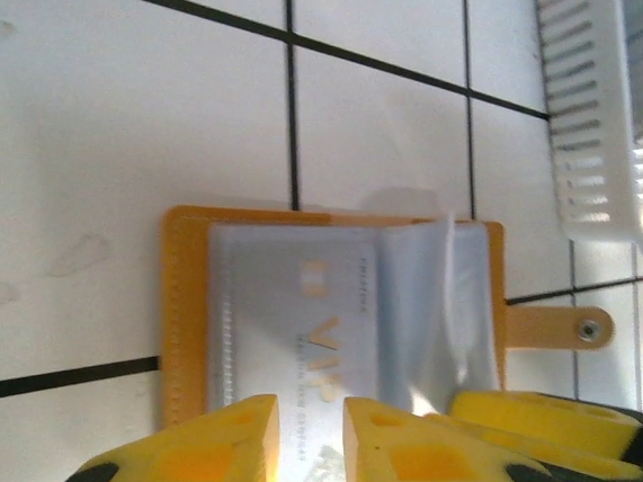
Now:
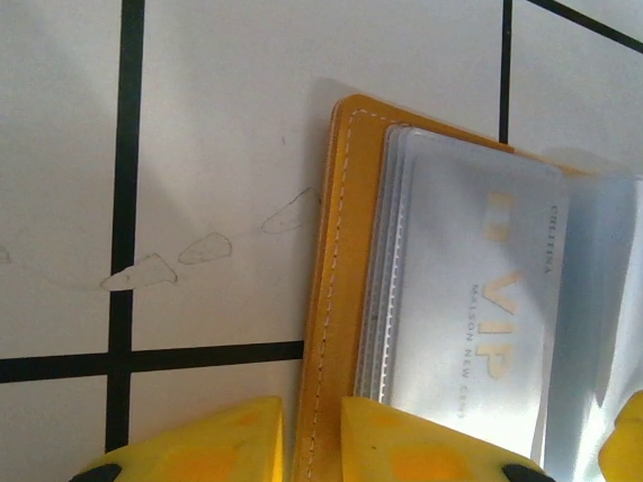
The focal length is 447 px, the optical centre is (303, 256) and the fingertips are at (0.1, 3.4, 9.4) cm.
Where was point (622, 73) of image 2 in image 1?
[410, 103]
